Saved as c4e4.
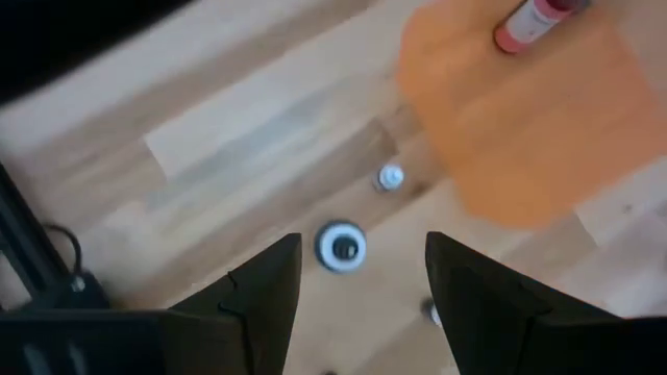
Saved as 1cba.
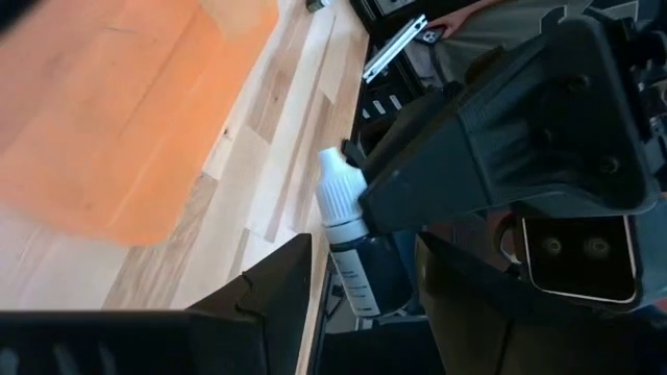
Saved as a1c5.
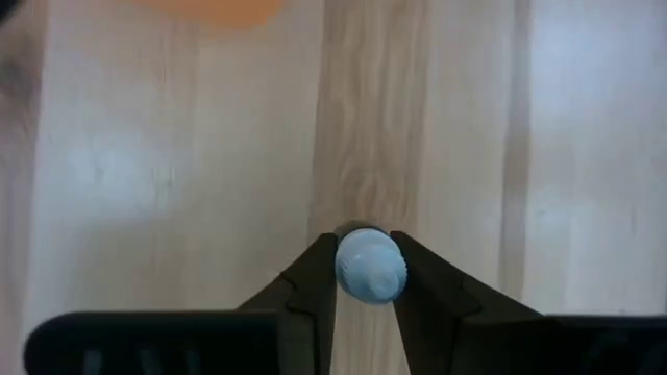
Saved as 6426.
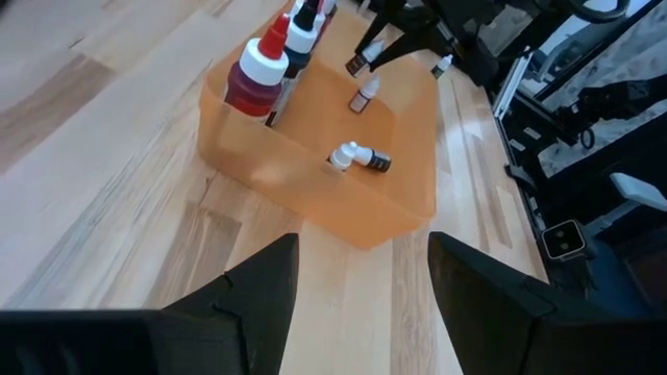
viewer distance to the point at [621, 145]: 2134mm.
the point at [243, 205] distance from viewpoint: 252mm.
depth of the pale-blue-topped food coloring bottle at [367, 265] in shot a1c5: 77mm.
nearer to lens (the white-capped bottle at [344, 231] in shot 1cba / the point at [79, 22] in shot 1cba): The white-capped bottle at [344, 231] in shot 1cba.
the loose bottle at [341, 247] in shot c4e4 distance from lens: 201mm.
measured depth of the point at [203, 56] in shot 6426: 326mm.
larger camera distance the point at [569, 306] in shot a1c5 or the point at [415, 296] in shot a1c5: The point at [569, 306] in shot a1c5.
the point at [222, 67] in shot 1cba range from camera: 334mm.
